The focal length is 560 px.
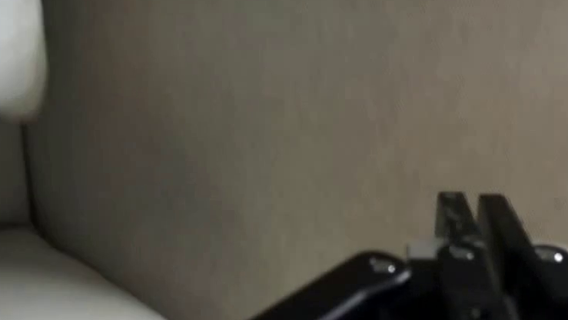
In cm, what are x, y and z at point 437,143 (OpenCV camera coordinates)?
(7.5, -0.8, 26.9)

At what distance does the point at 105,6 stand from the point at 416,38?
162mm

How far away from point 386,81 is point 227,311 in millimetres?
178

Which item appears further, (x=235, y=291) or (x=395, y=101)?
(x=235, y=291)

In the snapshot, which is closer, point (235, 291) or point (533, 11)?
point (533, 11)

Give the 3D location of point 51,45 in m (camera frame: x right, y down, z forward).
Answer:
(-0.130, -0.064, 0.342)

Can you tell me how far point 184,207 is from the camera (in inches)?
13.30

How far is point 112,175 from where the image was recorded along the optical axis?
35.6cm

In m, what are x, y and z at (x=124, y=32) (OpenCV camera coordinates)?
(-0.081, -0.066, 0.309)

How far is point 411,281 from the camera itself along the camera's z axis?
0.398ft

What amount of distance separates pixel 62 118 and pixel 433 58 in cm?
22.0

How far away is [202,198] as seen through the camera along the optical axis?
1.059 feet

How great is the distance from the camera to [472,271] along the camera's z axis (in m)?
0.12

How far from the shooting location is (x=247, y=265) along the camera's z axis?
12.84 inches

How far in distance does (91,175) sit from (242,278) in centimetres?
11.4

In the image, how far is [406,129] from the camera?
0.27 meters

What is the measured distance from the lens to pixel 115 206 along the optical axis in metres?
0.36

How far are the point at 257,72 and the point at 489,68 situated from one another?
0.11 metres

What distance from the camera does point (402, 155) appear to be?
0.28 m

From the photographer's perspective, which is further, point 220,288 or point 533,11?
point 220,288

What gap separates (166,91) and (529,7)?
18.5 cm
